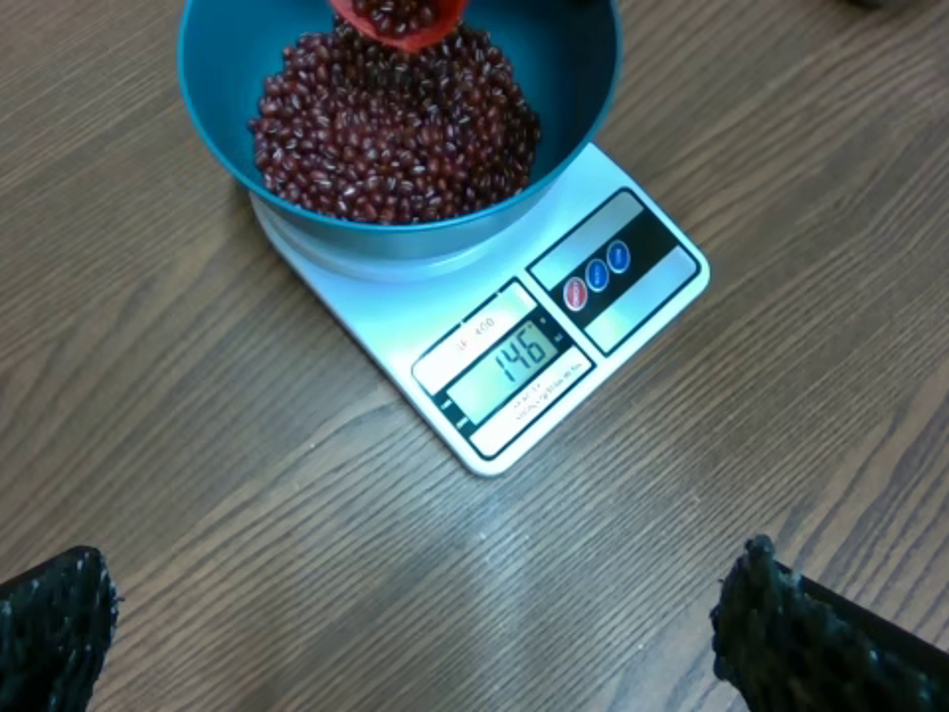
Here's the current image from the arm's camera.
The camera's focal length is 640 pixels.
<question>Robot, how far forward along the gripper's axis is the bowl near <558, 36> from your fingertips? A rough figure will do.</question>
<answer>24 cm.</answer>
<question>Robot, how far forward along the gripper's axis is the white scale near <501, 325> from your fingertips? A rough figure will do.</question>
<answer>20 cm.</answer>
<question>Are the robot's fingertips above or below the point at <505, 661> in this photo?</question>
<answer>Above.</answer>
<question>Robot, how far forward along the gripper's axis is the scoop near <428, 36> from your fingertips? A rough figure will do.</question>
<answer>20 cm.</answer>
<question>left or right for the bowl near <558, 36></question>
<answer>Right.</answer>
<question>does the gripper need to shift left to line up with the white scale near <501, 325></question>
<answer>No.</answer>
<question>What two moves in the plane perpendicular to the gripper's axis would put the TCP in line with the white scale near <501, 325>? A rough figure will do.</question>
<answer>Right: 3 cm / down: 4 cm.</answer>
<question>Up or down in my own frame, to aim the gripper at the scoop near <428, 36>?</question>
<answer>Up.</answer>
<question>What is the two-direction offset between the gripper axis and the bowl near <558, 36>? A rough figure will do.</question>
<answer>Right: 6 cm / up: 8 cm.</answer>
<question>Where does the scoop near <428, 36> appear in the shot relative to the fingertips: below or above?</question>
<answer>Above.</answer>
